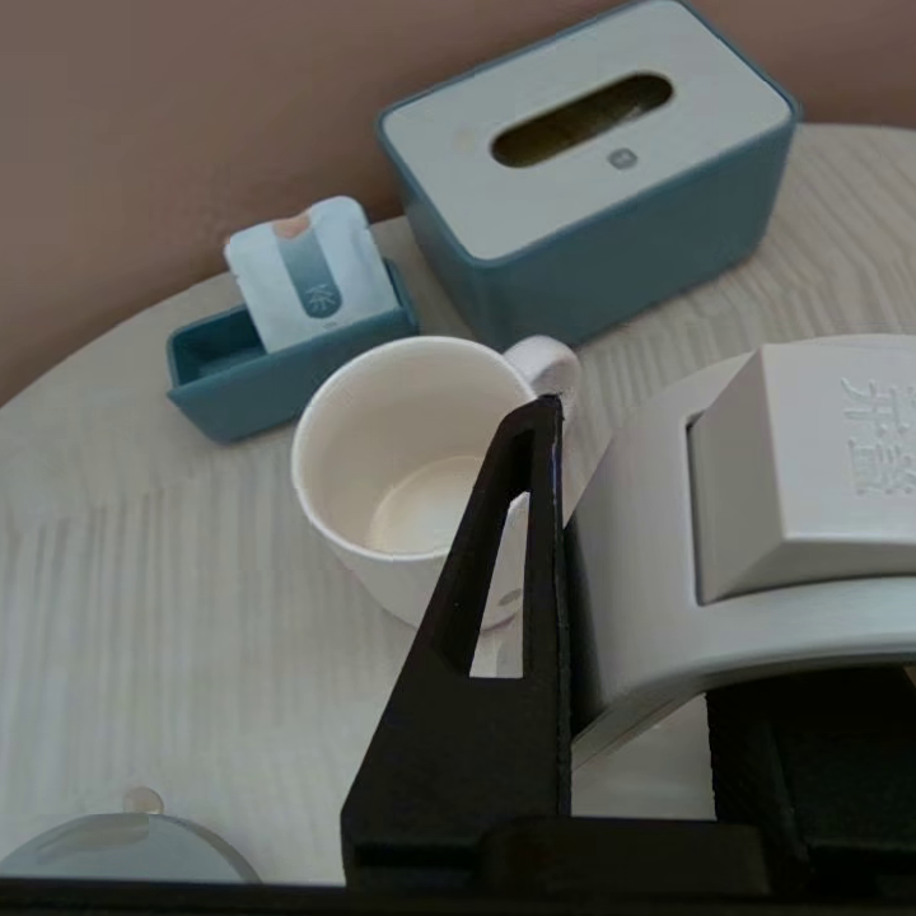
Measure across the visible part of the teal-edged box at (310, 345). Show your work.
Physical size ≈ 12.0 cm
Edge pixels: (168, 398), (412, 309)
Apparent size = √((412 − 168)² + (398 − 309)²) = 260 px
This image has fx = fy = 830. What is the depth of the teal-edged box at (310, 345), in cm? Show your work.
Distance = focal length × physical size / apparent size = 830 × 12.0 / 260 = 38.3 cm
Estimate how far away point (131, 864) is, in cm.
31.9
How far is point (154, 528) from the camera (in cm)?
41.3
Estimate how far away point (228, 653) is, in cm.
38.2
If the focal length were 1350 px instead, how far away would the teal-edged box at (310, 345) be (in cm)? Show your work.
Distance = focal length × physical size / apparent size = 1350 × 12.0 / 260 = 62.3 cm
